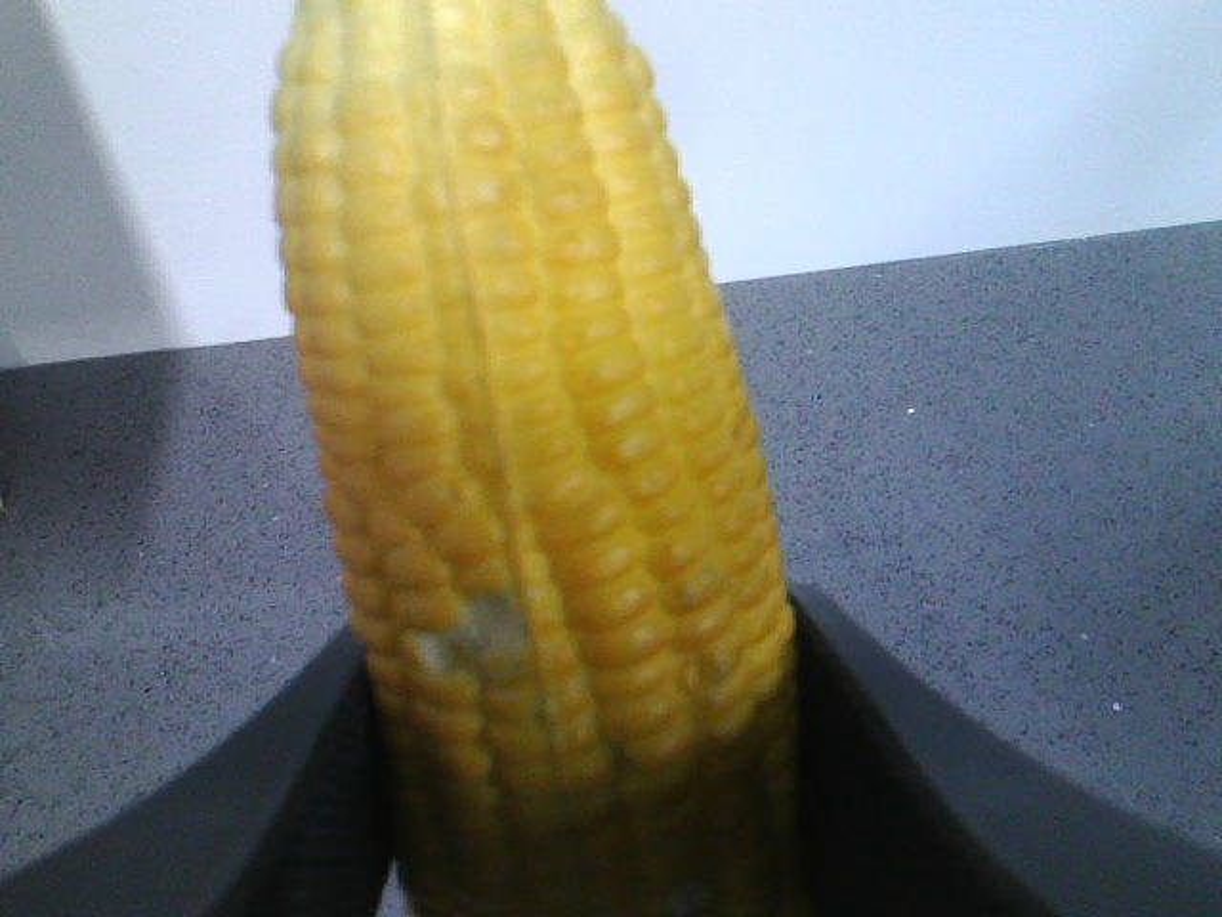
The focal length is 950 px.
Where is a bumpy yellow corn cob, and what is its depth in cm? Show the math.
Location: (548, 501)
Opposite edges: (328, 499), (750, 416)
Apparent span = sqrt((750 - 328)^2 + (499 - 416)^2) = 430 px
Actual span ≈ 4.3 cm
Distance = focal length * actual span / apparent span = 950 * 4.3 / 430 = 9.5 cm
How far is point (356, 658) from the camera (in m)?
0.101
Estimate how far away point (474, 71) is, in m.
0.085
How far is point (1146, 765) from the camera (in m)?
0.403
